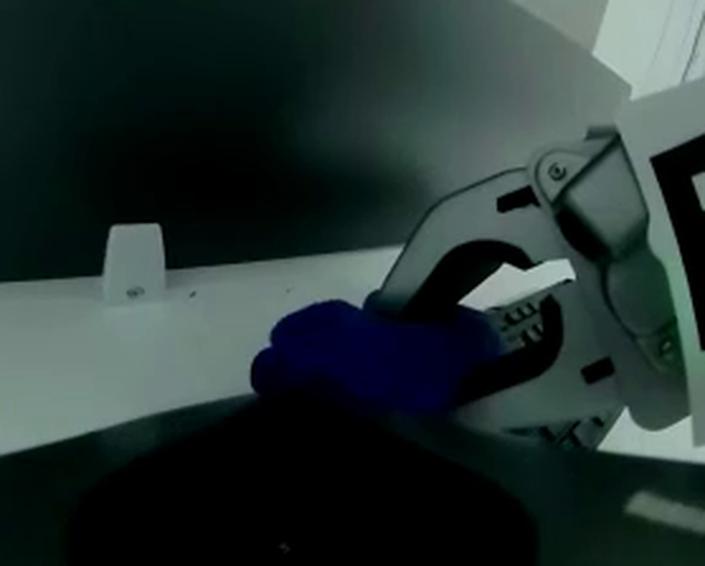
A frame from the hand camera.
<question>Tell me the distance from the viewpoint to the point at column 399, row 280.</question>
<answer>Approx. 175 mm.</answer>
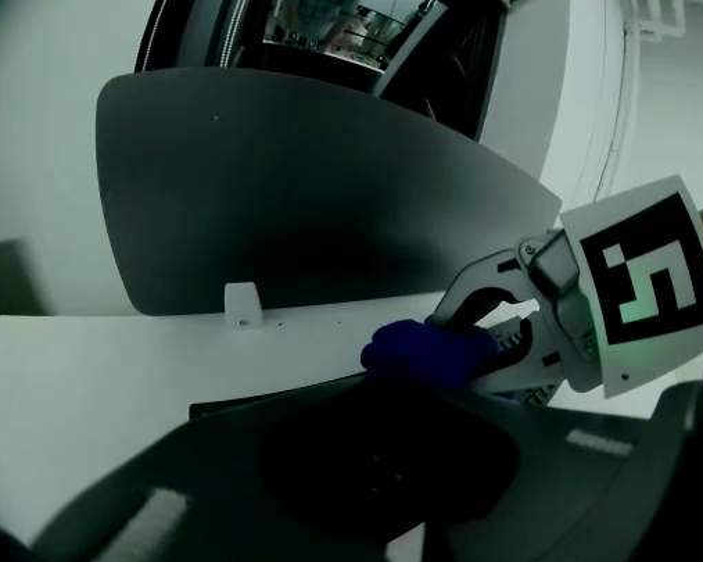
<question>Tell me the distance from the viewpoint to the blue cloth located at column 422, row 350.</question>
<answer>Approx. 129 mm.</answer>
